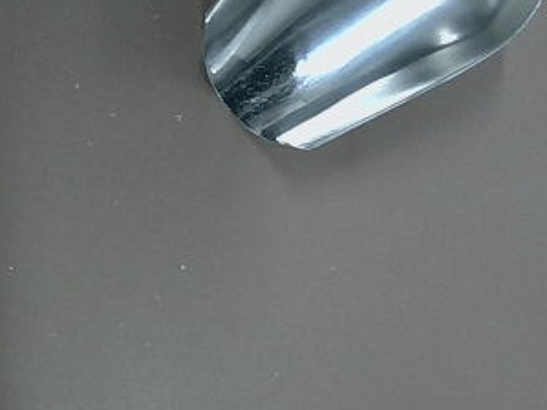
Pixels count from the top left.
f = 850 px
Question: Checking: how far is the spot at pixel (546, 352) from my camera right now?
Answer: 0.382 m.

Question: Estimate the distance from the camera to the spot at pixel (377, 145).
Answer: 0.367 m.

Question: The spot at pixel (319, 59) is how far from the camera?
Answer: 0.342 m.

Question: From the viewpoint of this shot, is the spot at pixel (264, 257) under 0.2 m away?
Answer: No.

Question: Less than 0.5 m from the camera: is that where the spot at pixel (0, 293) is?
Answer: Yes.

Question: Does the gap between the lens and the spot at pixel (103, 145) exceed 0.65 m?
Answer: No.

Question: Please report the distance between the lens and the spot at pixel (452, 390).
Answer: 0.375 m.

